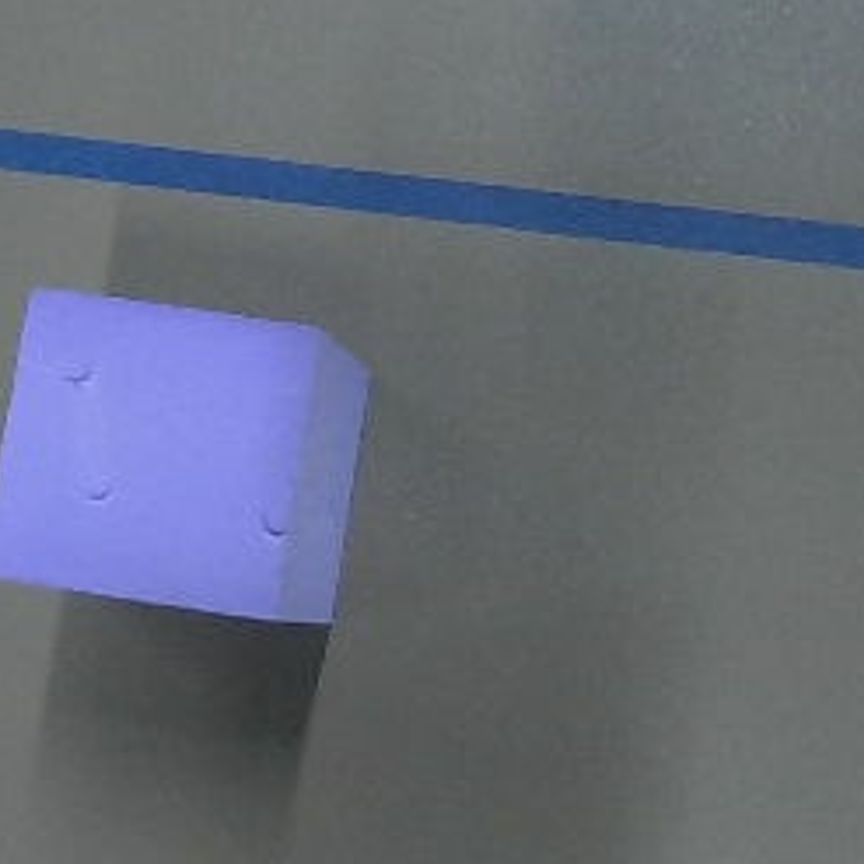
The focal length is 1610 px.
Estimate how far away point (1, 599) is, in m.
0.384
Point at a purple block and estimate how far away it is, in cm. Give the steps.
Pixel: (180, 438)
Edges: (154, 599), (199, 312)
Size in the image = √((199 − 154)² + (599 − 312)²) = 291 px
Real size ≈ 5.8 cm
Depth = focal length × real size ÷ size in the image = 1610 × 5.8 ÷ 291 = 32.1 cm
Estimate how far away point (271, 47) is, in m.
0.393
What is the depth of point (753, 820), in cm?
36.8
